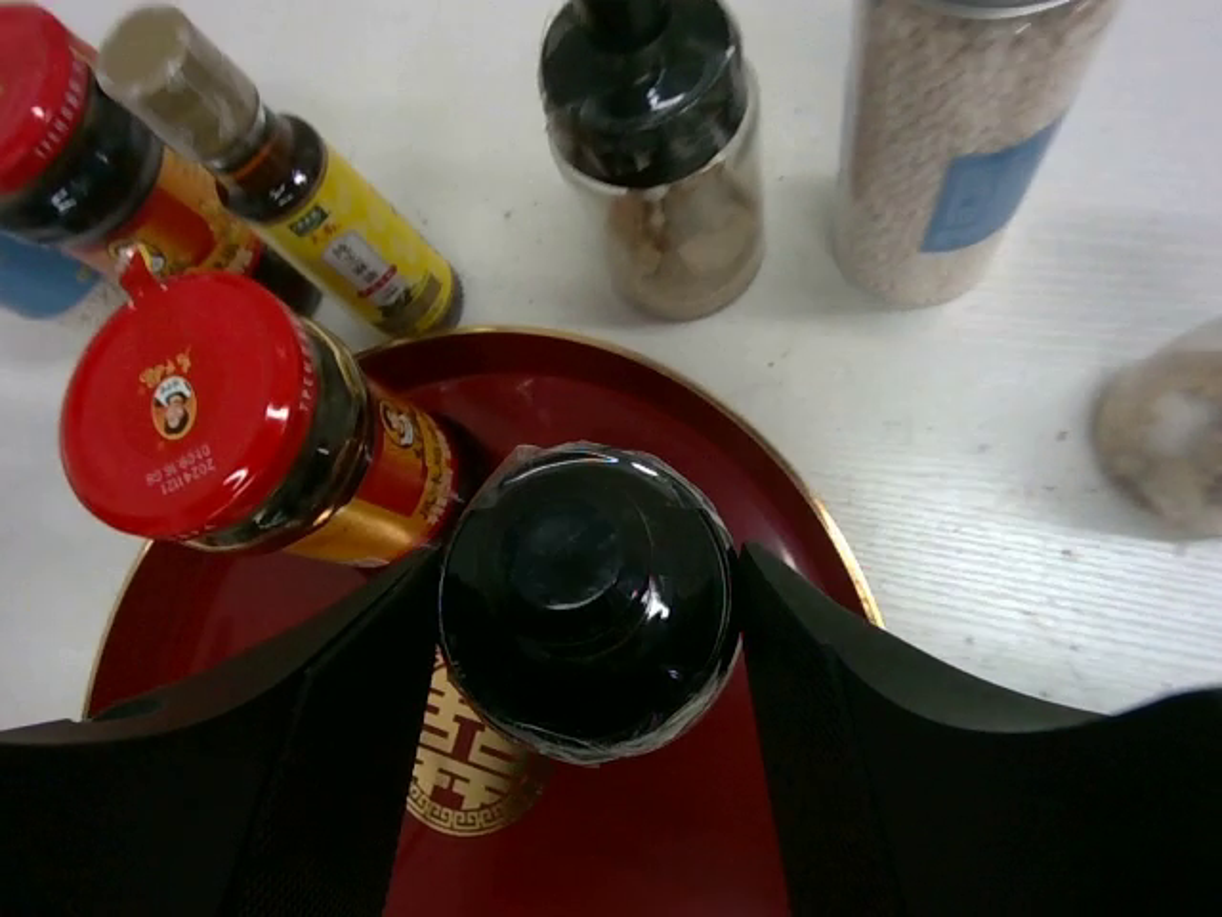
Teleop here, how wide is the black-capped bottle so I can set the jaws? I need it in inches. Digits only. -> 2.1
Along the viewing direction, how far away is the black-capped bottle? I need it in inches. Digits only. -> 4.8
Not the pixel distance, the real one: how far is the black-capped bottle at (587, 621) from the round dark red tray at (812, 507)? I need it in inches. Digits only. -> 5.5
